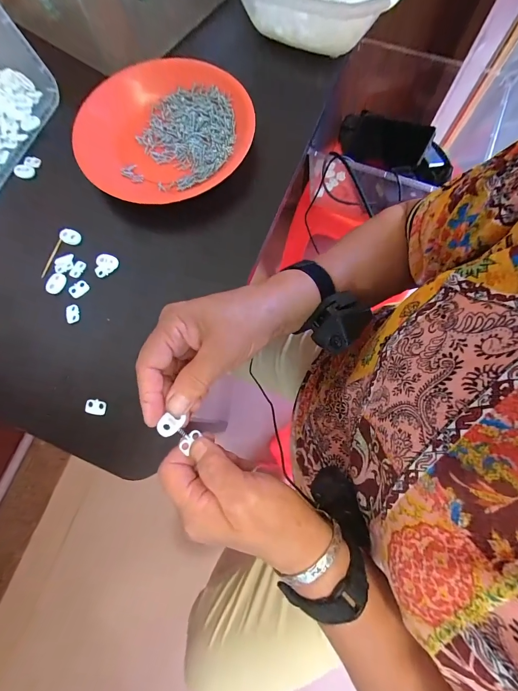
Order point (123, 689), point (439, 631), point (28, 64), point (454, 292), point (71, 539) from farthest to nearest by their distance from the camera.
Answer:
point (71, 539) > point (123, 689) > point (28, 64) > point (454, 292) > point (439, 631)

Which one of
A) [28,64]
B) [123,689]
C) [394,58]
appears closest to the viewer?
[28,64]

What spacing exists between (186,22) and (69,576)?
5.096 feet

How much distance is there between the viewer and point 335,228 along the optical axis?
678mm

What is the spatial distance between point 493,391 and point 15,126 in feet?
1.73

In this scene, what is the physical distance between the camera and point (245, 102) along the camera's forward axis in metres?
0.33

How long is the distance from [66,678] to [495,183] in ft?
4.98

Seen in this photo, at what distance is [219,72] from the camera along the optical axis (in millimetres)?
348

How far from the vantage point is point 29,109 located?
0.36 m

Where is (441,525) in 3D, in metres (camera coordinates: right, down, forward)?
(0.102, 0.100, 0.169)

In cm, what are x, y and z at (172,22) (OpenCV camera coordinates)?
(-13.5, -50.5, 47.2)

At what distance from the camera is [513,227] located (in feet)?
0.61

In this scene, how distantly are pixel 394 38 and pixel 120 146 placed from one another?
0.58m

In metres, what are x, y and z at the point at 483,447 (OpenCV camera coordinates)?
(0.121, 0.055, 0.162)

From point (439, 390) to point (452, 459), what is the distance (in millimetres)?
40

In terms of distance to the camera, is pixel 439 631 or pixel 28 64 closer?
pixel 439 631

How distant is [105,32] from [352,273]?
376 millimetres

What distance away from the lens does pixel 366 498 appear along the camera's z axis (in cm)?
24.8

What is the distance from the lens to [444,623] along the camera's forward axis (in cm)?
15.8

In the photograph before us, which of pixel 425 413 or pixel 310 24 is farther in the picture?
pixel 310 24

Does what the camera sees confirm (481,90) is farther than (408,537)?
Yes

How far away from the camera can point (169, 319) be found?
21.3 centimetres

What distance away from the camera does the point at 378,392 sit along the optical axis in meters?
0.23
